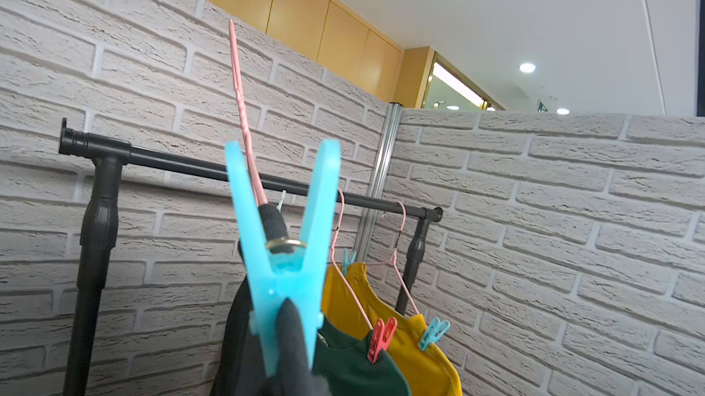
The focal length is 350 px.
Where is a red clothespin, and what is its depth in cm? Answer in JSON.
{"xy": [384, 331], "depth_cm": 42.0}
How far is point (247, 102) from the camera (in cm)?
70.3
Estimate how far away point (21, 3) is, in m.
0.46
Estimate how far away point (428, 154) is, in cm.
91.9
